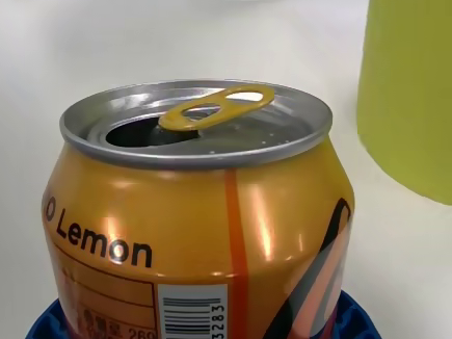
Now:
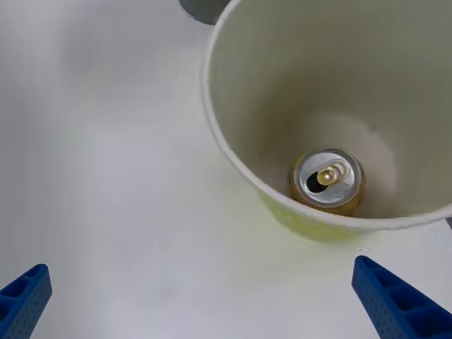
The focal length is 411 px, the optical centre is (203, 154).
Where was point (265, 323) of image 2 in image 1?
out of view
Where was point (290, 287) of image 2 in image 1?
out of view
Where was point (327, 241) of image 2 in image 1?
out of view
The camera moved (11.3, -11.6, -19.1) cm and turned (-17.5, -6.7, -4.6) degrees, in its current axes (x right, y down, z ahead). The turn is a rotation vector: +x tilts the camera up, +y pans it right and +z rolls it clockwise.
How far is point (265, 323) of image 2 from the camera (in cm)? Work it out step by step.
Match in image 1: out of view, so can't triangulate
Depth ≈ 43.1 cm
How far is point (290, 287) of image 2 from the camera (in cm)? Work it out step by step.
Match in image 1: out of view, so can't triangulate
Depth ≈ 43.9 cm
